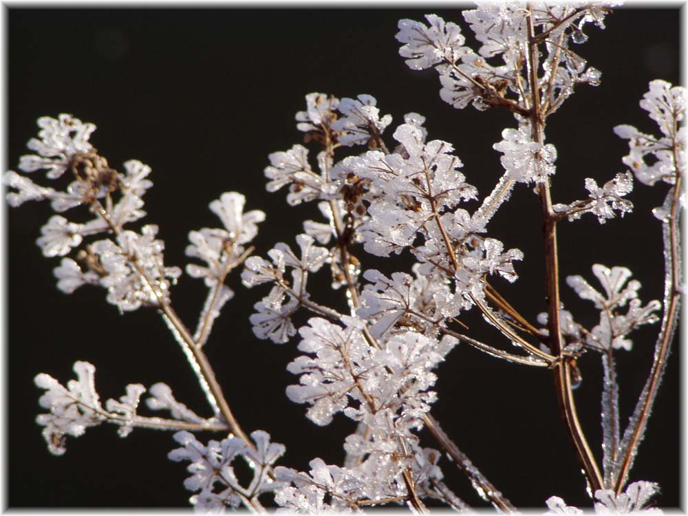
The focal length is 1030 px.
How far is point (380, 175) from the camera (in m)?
0.20
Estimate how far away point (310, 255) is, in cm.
24.4
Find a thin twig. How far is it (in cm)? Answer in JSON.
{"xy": [666, 326], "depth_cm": 21.8}
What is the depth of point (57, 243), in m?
0.27
